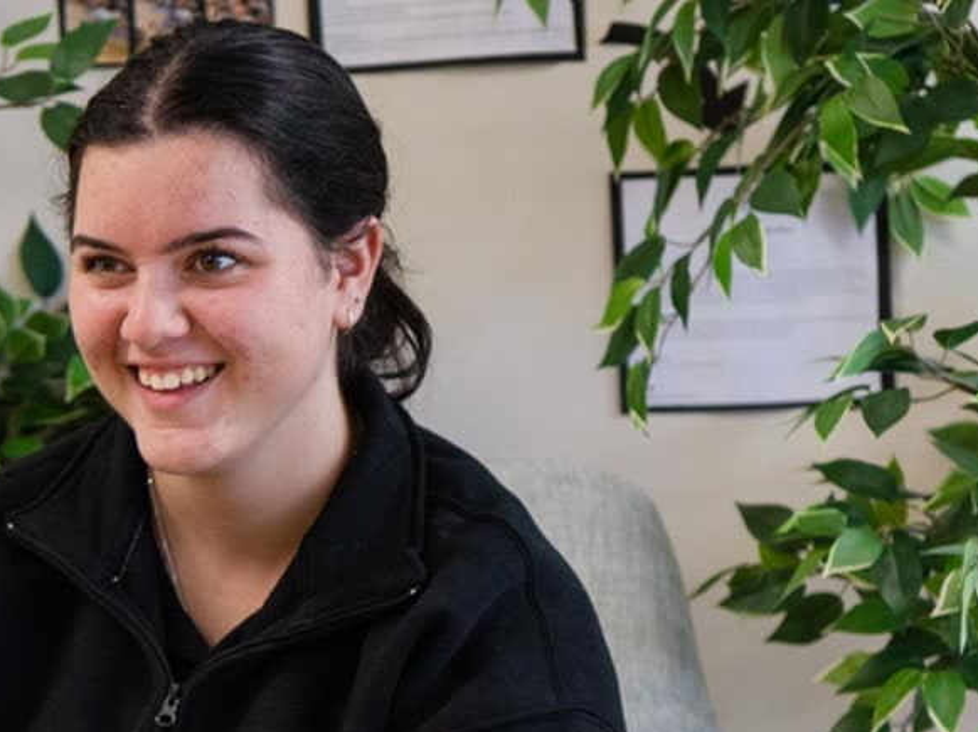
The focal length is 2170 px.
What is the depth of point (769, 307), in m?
2.209
